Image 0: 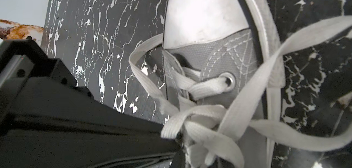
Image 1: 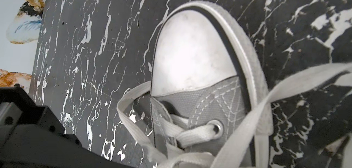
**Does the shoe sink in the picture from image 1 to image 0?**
no

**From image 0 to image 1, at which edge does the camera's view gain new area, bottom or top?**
top

